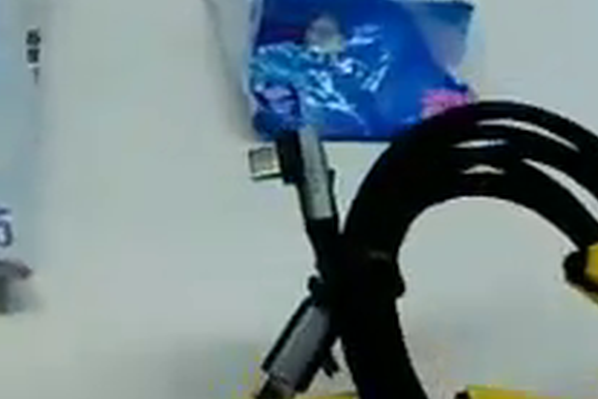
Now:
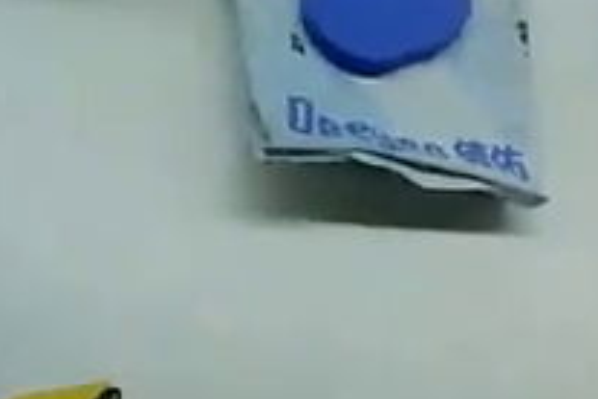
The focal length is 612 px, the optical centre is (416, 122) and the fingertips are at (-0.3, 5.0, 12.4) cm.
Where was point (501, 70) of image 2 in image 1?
[1, 102]
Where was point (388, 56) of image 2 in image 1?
out of view
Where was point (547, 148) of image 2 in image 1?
[54, 194]
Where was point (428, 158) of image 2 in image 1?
out of view
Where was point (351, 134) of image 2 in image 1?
out of view
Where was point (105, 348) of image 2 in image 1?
out of view
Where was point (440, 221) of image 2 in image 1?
out of view
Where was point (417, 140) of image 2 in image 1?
out of view
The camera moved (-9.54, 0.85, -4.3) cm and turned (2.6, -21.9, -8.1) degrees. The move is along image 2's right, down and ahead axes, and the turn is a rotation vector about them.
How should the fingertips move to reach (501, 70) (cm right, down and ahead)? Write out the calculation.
Match in image 1: (1, 102)
Lens distortion: too large to triangulate
Depth ~ 24.3 cm
Right of the camera = (x - centre x) * depth / focal length = (501 - 416) * 24.3 / 612 = 3.4 cm
Down from the camera = (y - centre y) * depth / focal length = (70 - 122) * 24.3 / 612 = -2.1 cm
Offset = (right, down, depth) - fingertips = (3.4, -2.1, 24.3) - (-0.3, 5.0, 12.4) = (3.7, -7.1, 11.9) cm
Would the fingertips close on that exact spot? no
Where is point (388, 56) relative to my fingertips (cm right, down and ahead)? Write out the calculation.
Match in image 1: out of view, so can't triangulate
Depth ~ 22.1 cm
Right of the camera = (x - centre x) * depth / focal length = (388 - 416) * 22.1 / 612 = -1.0 cm
Down from the camera = (y - centre y) * depth / focal length = (56 - 122) * 22.1 / 612 = -2.4 cm
Offset = (right, down, depth) - fingertips = (-1.0, -2.4, 22.1) - (-0.3, 5.0, 12.4) = (-0.7, -7.4, 9.7) cm
Would the fingertips close on that exact spot? no
